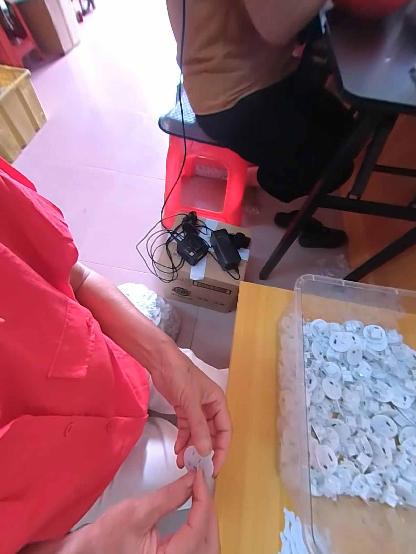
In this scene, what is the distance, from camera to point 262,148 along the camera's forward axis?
83.4 cm

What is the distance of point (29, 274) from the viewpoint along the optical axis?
18.7 centimetres

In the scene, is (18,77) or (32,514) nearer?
(32,514)

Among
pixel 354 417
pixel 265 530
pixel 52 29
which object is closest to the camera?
pixel 265 530

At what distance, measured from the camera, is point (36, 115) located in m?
1.42

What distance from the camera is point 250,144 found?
816 millimetres

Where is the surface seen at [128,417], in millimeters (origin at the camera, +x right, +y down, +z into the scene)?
(-123, 218, 351)

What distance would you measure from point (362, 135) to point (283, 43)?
281 millimetres

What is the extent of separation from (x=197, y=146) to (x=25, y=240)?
0.77 meters

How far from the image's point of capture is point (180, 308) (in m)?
0.99

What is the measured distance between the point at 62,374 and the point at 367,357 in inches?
18.24

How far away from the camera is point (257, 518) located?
1.073 feet

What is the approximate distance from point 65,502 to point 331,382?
0.39 m

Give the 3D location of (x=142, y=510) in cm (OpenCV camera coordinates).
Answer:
(-5.6, 20.0, 19.4)

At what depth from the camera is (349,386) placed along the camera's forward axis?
1.260ft

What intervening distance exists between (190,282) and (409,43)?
37.48 inches

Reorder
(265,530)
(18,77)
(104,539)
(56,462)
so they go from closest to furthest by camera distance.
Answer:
(104,539)
(56,462)
(265,530)
(18,77)

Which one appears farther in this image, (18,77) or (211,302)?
(18,77)

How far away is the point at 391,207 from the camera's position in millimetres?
626

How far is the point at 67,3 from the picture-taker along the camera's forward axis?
5.504ft

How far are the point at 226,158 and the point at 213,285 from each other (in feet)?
1.62

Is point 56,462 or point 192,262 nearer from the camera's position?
point 56,462

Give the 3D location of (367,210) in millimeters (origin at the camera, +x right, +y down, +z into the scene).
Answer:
(450, -187, 638)
